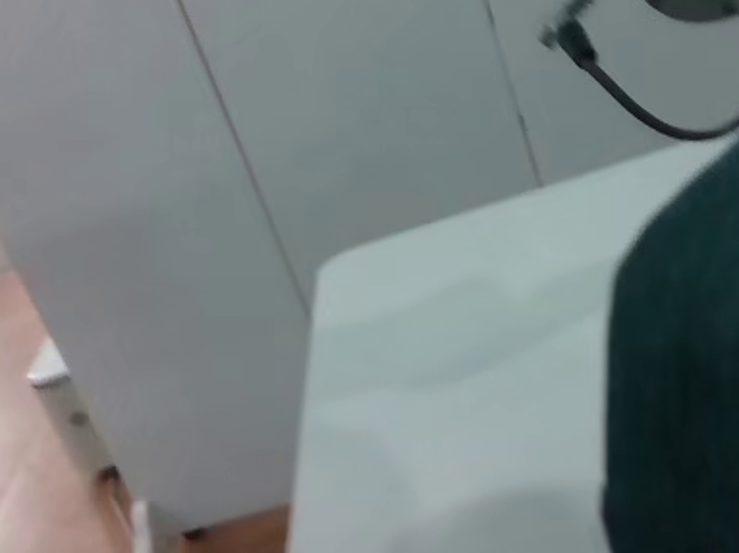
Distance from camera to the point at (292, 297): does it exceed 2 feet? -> yes
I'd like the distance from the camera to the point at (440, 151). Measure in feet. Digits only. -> 4.8
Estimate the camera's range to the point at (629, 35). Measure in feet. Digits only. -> 4.5
